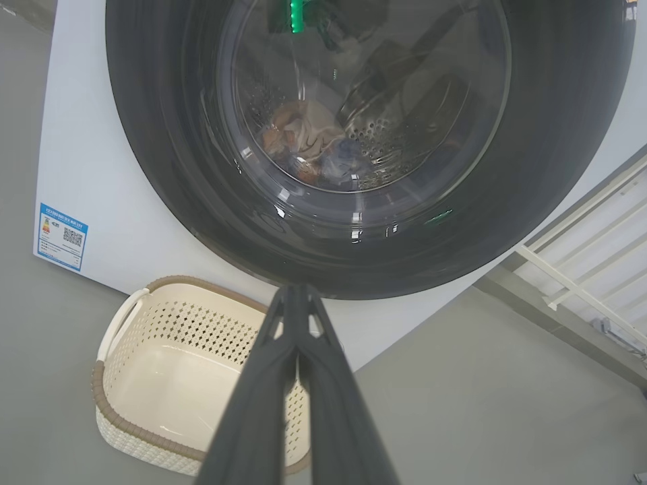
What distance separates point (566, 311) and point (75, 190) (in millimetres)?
1690

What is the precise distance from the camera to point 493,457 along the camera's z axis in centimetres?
76.5

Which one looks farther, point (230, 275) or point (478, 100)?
point (230, 275)

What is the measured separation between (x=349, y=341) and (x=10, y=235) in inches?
23.06

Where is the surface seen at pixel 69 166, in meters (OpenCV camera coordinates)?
(-0.315, -0.095, 0.384)

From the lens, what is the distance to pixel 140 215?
0.426 m

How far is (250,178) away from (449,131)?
0.232m

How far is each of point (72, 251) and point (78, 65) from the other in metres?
0.277

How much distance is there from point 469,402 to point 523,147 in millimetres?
749

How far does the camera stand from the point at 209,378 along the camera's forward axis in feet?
1.741

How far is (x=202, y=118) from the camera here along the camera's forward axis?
0.338m

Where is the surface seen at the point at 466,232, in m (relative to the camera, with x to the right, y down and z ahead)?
(0.164, -0.011, 0.386)

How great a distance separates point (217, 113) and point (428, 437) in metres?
0.738

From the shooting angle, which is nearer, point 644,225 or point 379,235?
point 379,235

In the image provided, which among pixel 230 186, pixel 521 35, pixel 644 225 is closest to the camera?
pixel 521 35

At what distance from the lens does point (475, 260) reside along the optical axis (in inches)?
15.66

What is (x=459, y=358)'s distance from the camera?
965 mm

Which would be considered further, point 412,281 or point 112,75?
point 412,281

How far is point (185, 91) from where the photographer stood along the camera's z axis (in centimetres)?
31.4

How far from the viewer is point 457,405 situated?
32.35 inches

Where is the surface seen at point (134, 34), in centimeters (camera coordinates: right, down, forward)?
(-16.5, -18.3, 26.9)

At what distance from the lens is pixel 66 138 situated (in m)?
0.363

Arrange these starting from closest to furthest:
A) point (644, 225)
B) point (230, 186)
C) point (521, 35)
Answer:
point (521, 35) < point (230, 186) < point (644, 225)
